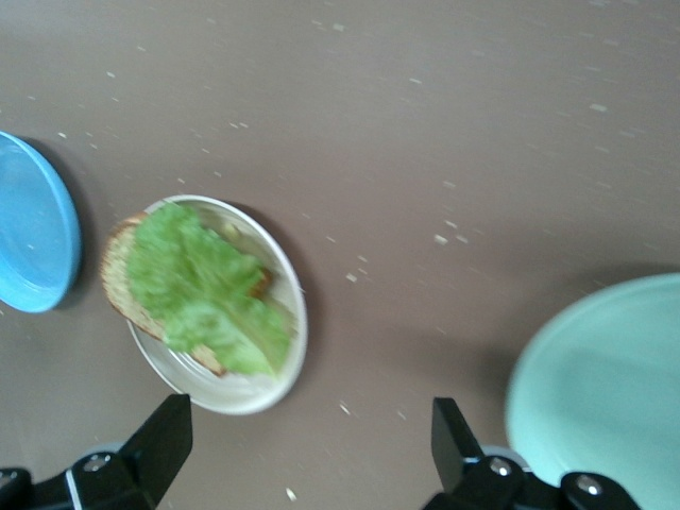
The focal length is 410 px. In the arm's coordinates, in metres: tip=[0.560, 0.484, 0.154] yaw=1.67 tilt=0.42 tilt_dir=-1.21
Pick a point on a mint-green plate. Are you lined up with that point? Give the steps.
Mint-green plate: at (593, 397)
Spot straight below the gripper: (410, 293)
Offset right in the image ≈ 0.125 m
Offset up in the image ≈ -0.057 m
Image right, in the arm's axes = (cos(yaw), sin(yaw)) = (cos(1.67), sin(1.67)) = (-0.099, 0.995)
Image up, in the arm's axes = (-sin(yaw), cos(yaw)) = (-0.995, -0.099)
Move = offset right × image right + offset up × image up = 0.125 × (-0.099, 0.995) + (-0.057) × (-0.995, -0.099) = (0.044, 0.130) m
Goal = tip + move = (0.560, 0.484) + (0.044, 0.130) = (0.604, 0.614) m
Distance to move = √(0.044² + 0.130²) = 0.137 m
Lined up (within 0.02 m)? 0.137 ≥ 0.02, so no
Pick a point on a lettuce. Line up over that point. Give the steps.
Lettuce: at (192, 281)
Spot straight below the gripper: (410, 293)
Offset right in the image ≈ -0.167 m
Offset up in the image ≈ 0.005 m
Image right, in the arm's axes = (cos(yaw), sin(yaw)) = (cos(1.67), sin(1.67)) = (-0.099, 0.995)
Image up, in the arm's axes = (-sin(yaw), cos(yaw)) = (-0.995, -0.099)
Move = offset right × image right + offset up × image up = -0.167 × (-0.099, 0.995) + 0.005 × (-0.995, -0.099) = (0.012, -0.167) m
Goal = tip + move = (0.560, 0.484) + (0.012, -0.167) = (0.572, 0.317) m
Distance to move = √(0.012² + (-0.167)²) = 0.167 m
Lined up before the move (within 0.02 m)? 0.167 ≥ 0.02, so no
